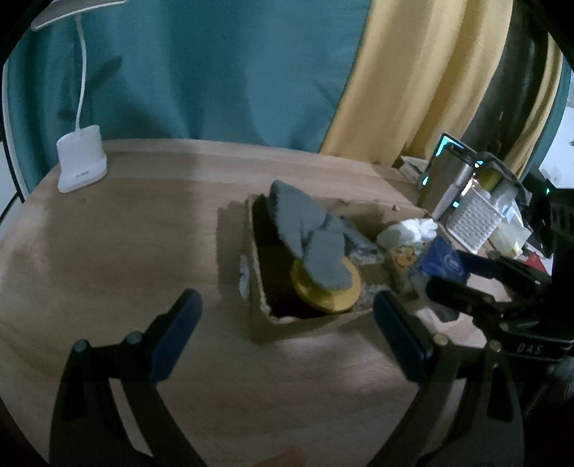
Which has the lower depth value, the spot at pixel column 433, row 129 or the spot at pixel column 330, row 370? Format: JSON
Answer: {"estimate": "spot at pixel column 330, row 370"}
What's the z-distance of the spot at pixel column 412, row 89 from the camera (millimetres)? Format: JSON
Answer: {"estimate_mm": 370}
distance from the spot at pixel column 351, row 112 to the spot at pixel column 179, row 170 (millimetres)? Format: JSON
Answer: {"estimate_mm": 369}
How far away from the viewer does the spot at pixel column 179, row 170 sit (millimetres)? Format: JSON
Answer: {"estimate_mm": 325}
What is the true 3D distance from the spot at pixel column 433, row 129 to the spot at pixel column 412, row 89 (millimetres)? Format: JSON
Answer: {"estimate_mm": 175}
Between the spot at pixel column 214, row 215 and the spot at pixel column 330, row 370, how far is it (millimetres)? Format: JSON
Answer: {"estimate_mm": 222}
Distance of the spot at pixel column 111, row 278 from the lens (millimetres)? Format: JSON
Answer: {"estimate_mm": 170}
